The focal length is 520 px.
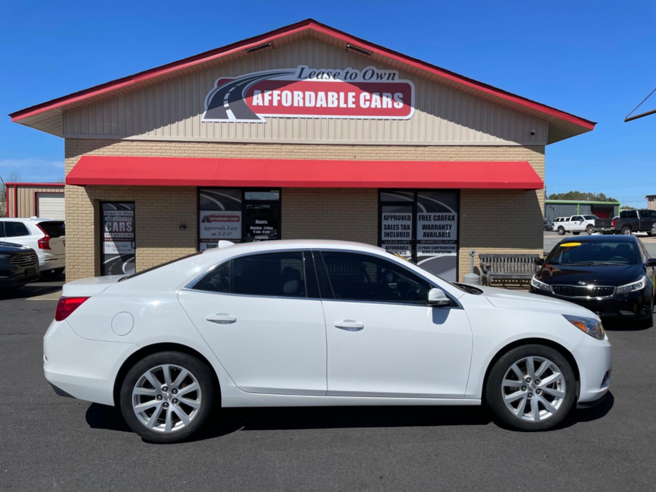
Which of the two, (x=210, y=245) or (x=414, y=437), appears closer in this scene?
(x=414, y=437)

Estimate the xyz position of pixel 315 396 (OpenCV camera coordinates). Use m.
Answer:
(-0.09, 1.18, 4.07)

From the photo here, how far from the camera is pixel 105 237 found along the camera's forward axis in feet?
40.9

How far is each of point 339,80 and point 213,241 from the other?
4.88 m

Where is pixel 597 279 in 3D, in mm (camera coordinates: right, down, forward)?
(4151, 516, 8023)

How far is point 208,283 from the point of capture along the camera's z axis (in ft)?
13.6

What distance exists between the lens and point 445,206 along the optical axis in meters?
12.8

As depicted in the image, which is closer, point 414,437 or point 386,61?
point 414,437

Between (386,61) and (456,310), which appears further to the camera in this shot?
(386,61)

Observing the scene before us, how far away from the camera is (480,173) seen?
1188cm

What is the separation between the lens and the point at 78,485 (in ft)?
11.1

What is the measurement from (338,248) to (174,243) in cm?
883

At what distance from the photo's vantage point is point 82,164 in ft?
38.2

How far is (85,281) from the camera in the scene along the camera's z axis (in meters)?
4.49

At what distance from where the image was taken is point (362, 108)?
40.9 ft

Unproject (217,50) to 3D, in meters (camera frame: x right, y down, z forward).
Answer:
(-2.54, -4.47, 11.91)

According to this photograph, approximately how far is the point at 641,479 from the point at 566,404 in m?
0.79

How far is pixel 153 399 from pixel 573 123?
11636 mm

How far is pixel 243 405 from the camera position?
13.4 feet

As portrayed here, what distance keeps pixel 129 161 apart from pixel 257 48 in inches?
156

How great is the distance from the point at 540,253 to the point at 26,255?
12.0 meters
